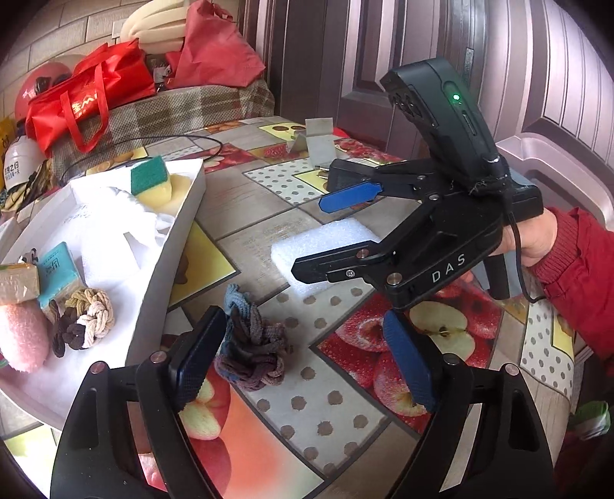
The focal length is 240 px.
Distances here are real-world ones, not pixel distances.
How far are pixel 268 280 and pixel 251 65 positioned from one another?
0.67m

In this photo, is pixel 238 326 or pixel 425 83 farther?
pixel 238 326

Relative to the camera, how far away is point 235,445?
9.1 cm

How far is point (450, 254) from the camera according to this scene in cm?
9.2

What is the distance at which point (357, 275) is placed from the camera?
121 millimetres

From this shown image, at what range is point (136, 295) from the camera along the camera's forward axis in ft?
0.49

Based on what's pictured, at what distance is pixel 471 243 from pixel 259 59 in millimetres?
750

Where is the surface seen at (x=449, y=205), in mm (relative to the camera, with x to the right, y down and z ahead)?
(82, -26, 113)

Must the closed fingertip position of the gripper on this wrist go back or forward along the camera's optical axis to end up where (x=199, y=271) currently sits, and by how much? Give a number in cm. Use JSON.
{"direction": "forward", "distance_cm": 5.2}

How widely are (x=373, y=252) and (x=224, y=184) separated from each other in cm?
25.1

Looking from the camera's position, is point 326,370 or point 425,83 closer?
point 425,83

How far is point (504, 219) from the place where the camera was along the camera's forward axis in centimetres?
9.1

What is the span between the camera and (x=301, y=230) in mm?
235

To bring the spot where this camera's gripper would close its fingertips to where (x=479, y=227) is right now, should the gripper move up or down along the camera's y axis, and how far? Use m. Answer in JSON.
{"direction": "up", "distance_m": 0.046}

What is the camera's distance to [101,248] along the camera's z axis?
0.501ft

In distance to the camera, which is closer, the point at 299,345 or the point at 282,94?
the point at 299,345

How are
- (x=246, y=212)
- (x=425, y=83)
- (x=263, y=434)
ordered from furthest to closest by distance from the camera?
(x=246, y=212)
(x=263, y=434)
(x=425, y=83)

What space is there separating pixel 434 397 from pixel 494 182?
0.339 ft

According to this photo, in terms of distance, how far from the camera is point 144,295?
112 mm

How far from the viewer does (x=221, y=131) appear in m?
0.48

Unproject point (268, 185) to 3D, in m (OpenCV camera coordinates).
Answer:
(-0.047, -0.088, 0.304)

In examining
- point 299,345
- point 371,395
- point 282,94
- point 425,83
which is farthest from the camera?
point 282,94

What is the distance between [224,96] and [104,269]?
0.61m

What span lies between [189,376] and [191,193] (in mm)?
187

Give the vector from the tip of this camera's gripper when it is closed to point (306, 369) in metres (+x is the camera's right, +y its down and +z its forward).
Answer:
(0.002, 0.037, 0.001)

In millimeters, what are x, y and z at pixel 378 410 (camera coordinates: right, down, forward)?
(44, 95, 112)

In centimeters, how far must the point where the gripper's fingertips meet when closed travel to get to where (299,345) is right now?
3.0
